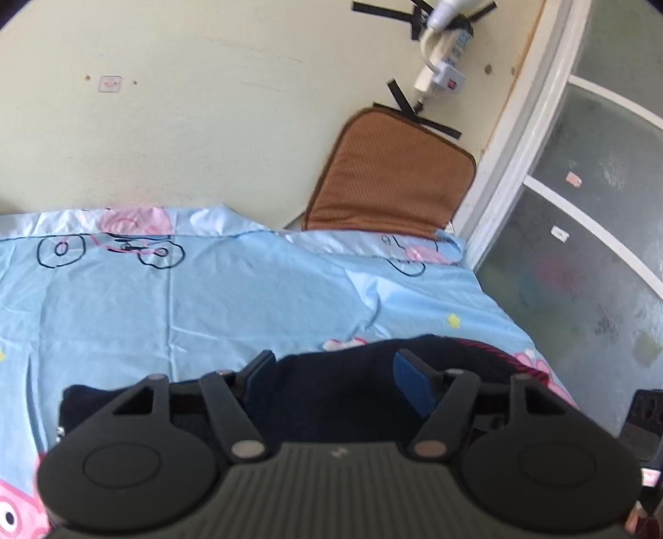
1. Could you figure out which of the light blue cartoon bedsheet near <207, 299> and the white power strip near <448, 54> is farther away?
The white power strip is deeper.
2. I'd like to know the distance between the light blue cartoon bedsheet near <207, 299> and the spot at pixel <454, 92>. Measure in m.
It comes to 0.493 m.
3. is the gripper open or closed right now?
it's open
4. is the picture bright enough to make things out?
yes, it's bright and fairly clear.
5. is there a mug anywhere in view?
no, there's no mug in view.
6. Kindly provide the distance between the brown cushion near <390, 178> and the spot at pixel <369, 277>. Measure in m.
0.216 m
